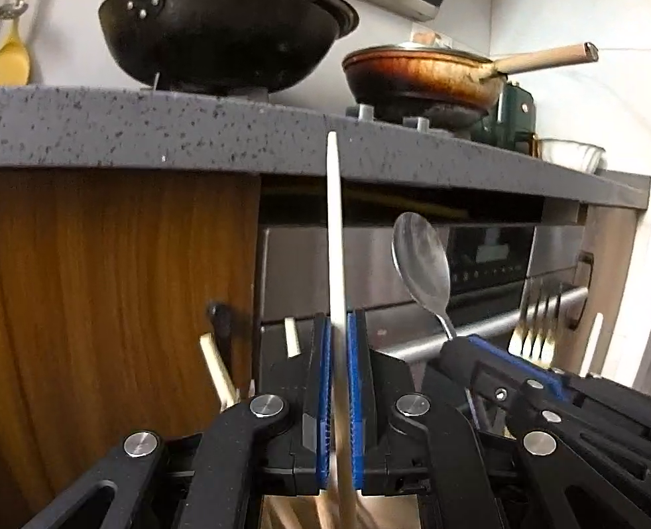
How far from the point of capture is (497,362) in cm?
15.2

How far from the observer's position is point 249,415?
79 millimetres

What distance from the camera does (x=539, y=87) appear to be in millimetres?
1045

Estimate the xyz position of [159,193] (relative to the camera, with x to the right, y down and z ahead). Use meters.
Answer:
(-0.106, -0.043, 0.241)

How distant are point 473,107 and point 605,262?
0.45m

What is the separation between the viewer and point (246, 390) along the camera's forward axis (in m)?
0.32

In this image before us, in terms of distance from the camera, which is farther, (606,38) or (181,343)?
(606,38)

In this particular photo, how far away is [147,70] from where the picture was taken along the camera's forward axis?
43.4 cm

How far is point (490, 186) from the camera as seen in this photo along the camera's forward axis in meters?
0.38

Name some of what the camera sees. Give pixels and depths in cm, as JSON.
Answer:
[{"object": "brown frying pan", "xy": [421, 73], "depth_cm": 59.0}, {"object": "wooden cabinet door", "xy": [44, 319], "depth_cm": 21.7}, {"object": "grey speckled counter", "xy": [10, 126], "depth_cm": 15.7}, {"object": "black wok", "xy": [223, 27], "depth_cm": 38.6}, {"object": "pale chopstick", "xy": [337, 226], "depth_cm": 15.0}, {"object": "spoon", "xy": [421, 259], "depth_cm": 19.5}]

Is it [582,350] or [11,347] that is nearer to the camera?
[11,347]

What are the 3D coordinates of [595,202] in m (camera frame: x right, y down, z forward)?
(0.446, -0.093, 0.563)

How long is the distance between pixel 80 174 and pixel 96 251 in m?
0.05

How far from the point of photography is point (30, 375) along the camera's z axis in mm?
217

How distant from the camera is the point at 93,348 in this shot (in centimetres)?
24.0

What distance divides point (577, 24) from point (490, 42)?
33.6cm

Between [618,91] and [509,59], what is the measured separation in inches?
24.10

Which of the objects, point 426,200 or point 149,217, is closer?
point 149,217
